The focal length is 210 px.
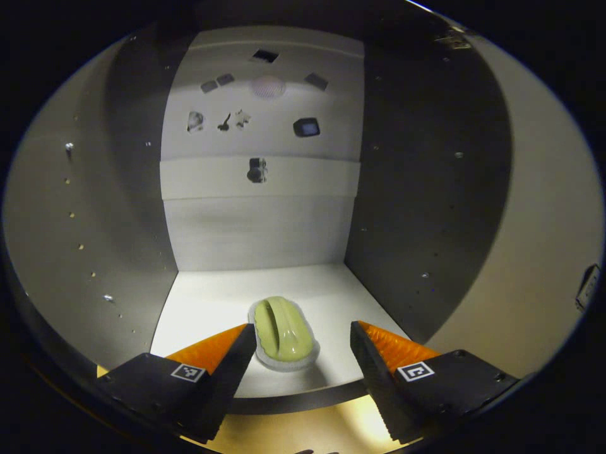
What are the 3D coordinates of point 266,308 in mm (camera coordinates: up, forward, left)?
(-124, 248, 49)

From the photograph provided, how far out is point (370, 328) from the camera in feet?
0.412

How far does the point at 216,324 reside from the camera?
0.798 ft

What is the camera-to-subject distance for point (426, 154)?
195mm

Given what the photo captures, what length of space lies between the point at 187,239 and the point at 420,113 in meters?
0.445

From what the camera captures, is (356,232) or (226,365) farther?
(356,232)

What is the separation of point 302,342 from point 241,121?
15.19 inches

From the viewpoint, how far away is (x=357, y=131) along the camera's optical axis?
0.344 meters

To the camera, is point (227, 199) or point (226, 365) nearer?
point (226, 365)

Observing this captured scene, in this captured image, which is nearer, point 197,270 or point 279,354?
point 279,354

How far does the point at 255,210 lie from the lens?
35.9 centimetres

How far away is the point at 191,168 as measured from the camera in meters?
0.296

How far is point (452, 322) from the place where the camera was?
0.144 metres

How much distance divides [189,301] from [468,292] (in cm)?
38.5

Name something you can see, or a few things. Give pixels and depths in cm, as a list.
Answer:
- cabinet shelf [202, 309]: 26.8 cm

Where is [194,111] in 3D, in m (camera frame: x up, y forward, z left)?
(0.229, 0.259, 0.188)

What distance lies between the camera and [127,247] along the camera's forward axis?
17.7cm

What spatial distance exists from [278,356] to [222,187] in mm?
304
